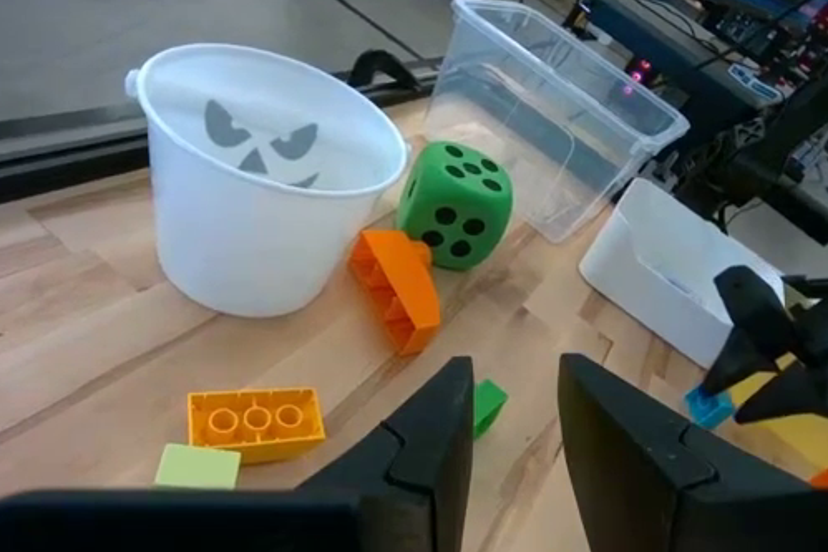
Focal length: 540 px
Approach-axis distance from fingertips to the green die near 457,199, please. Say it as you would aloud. Thirty-two centimetres.
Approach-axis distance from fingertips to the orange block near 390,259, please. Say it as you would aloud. Twenty-eight centimetres.
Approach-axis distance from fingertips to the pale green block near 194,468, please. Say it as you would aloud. Ten centimetres.
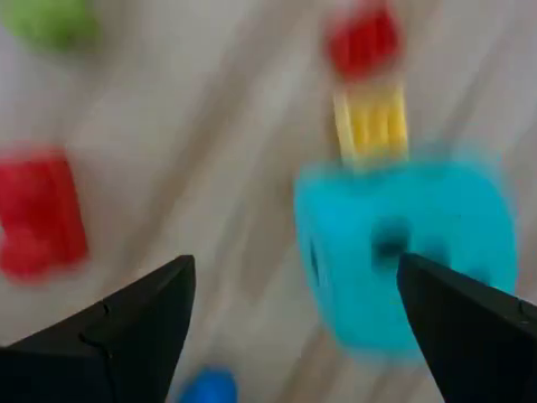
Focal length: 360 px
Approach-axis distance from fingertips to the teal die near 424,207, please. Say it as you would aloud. Four centimetres.
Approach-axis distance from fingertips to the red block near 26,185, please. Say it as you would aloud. Five centimetres.
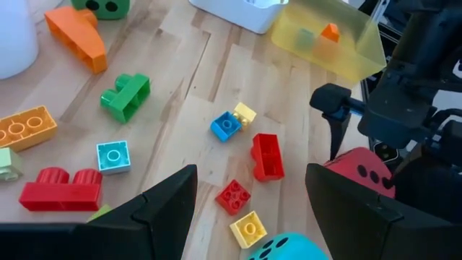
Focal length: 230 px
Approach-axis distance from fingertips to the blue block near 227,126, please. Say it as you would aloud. Twenty-three centimetres.
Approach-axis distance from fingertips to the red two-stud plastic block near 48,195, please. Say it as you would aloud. Nine centimetres.
